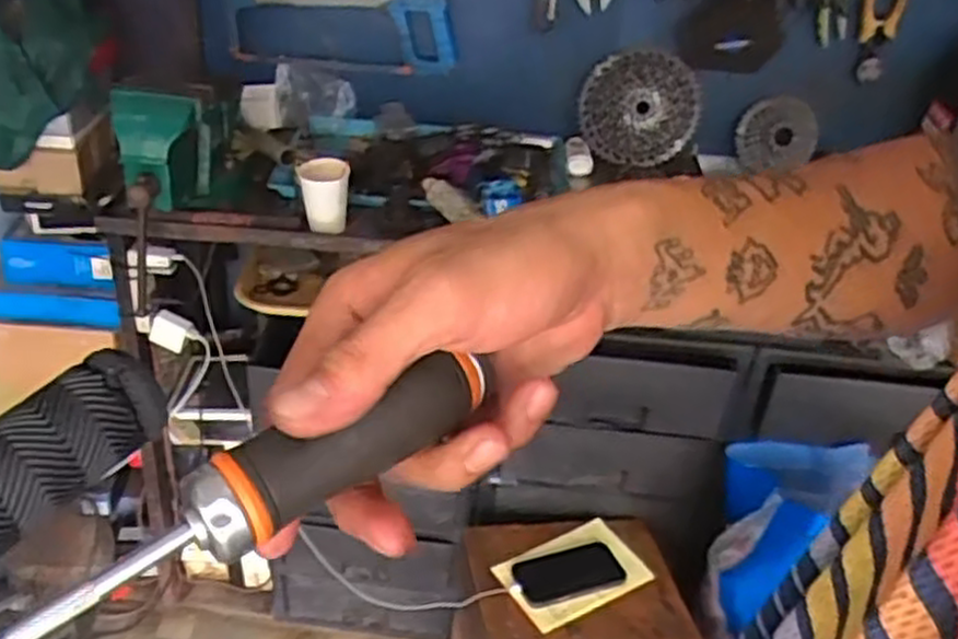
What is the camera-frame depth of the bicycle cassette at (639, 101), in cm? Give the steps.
Edge pixels: (577, 108), (702, 108)
Physical size across the view ≈ 20.7 cm
Size in the image = 702 - 577 = 125 px
Focal length ≈ 820 px
Depth = focal length · physical size / size in the image = 820 · 20.7 / 125 = 135.8 cm
